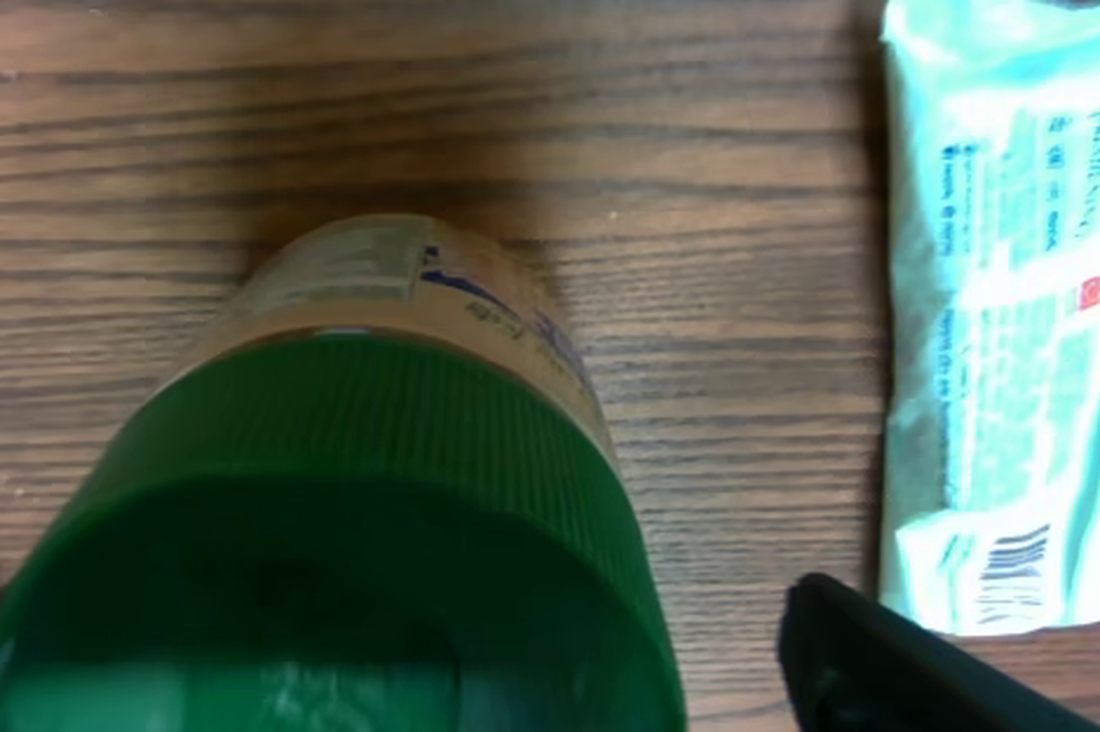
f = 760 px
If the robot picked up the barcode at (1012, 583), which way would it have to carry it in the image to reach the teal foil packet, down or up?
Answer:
Up.
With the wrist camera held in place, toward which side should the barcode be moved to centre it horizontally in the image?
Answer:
Left.
